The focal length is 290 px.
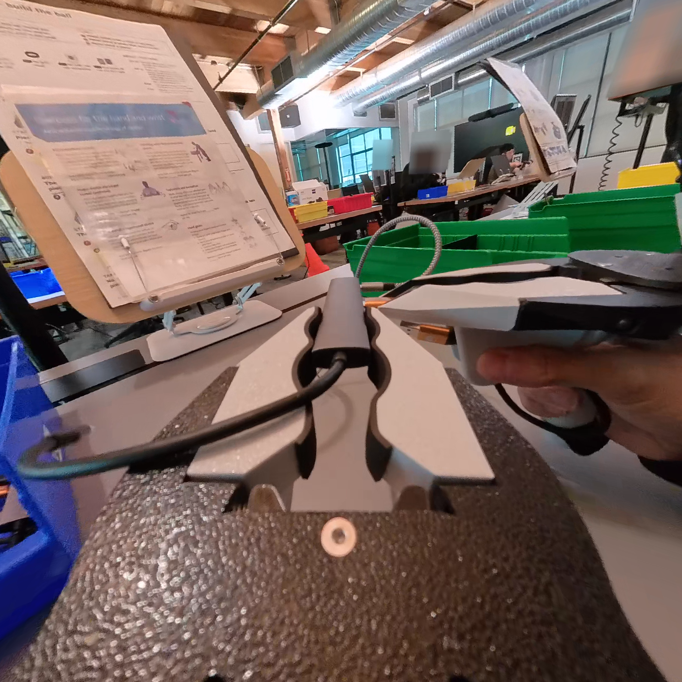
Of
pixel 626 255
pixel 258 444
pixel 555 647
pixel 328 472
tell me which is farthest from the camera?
pixel 328 472

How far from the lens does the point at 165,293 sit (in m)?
0.367

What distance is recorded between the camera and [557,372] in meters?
0.137

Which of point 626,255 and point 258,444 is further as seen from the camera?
point 626,255

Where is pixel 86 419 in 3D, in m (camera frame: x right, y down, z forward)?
(-0.298, 0.092, 0.335)

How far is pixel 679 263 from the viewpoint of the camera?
14.0 cm

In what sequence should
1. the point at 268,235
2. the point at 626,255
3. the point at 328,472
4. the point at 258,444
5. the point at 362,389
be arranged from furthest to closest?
the point at 268,235 → the point at 362,389 → the point at 328,472 → the point at 626,255 → the point at 258,444

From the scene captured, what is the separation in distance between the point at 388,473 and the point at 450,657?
0.036m

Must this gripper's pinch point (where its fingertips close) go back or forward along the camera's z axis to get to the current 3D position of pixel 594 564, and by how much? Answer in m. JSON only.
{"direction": "back", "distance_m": 0.102}

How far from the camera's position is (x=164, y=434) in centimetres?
7.4

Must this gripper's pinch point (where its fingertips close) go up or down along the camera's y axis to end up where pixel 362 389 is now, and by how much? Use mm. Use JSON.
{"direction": "down", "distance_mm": 66}

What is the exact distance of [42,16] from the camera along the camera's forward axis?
1.287 ft

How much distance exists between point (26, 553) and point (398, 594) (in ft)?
0.681

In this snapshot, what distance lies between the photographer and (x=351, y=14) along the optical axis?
3536 mm

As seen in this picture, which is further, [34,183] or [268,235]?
[268,235]

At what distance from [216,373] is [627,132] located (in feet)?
21.449

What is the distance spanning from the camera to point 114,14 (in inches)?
144.33

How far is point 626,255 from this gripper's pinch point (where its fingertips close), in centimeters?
16.0

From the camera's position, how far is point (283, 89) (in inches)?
189.30

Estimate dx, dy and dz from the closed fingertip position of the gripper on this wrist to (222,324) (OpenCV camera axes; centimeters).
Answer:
(-21.7, -1.6, 37.4)

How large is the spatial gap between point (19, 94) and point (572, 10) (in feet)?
22.535

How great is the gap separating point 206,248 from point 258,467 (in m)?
0.431

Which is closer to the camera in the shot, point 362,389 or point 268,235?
point 362,389

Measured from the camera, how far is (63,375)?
0.457 m

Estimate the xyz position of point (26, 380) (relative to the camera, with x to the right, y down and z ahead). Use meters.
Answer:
(-0.276, 0.035, 0.251)

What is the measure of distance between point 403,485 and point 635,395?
0.136 metres

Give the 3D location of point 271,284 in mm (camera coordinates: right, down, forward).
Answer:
(-911, -738, 3753)
